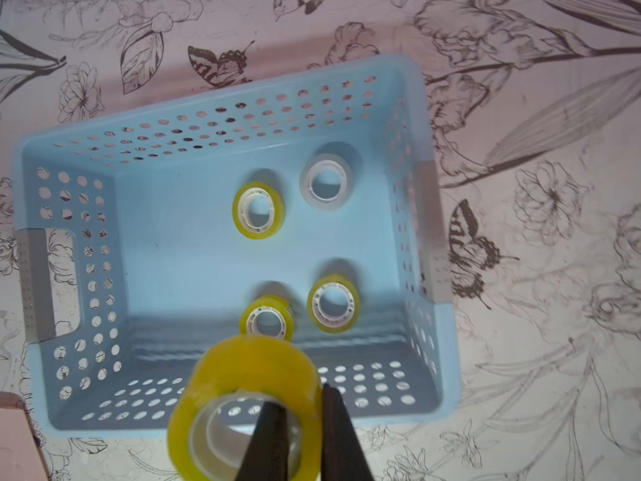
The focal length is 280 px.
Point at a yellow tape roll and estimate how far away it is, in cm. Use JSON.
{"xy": [254, 190], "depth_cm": 25.0}
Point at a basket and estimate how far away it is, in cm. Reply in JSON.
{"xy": [132, 179], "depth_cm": 28.5}
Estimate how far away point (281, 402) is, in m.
0.082
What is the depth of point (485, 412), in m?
0.242
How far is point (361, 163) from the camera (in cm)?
25.4
